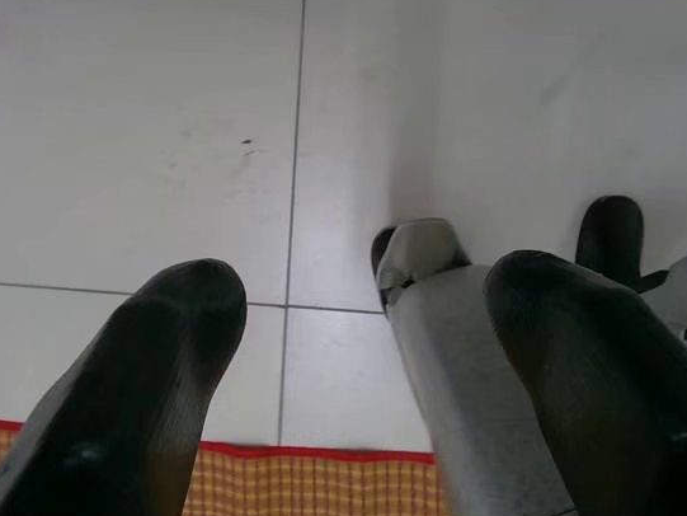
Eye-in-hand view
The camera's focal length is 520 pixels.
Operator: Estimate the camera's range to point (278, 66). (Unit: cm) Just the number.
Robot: 61.8
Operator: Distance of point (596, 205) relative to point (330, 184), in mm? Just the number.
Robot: 322
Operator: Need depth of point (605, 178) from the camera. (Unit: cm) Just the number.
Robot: 62.4
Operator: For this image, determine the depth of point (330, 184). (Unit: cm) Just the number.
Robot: 63.6
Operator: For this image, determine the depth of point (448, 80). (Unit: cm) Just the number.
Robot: 61.3
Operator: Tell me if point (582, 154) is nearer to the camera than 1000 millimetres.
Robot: yes
